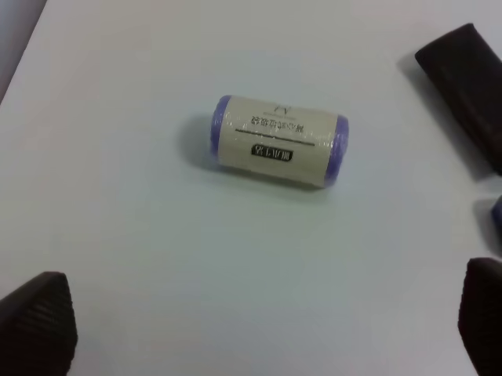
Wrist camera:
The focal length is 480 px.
With respect to the gripper tips, the lateral displacement of the roll is 2 cm to the right.
Projected onto the approach axis, the distance from the fingertips to the roll comes to 28 cm.
